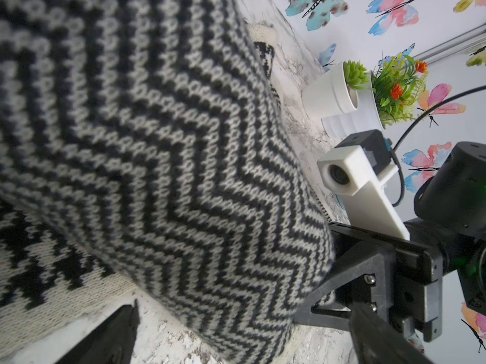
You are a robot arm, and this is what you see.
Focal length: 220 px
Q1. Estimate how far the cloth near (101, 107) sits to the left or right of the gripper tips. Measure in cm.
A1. left 3.8 cm

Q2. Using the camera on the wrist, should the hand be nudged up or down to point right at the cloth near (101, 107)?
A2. up

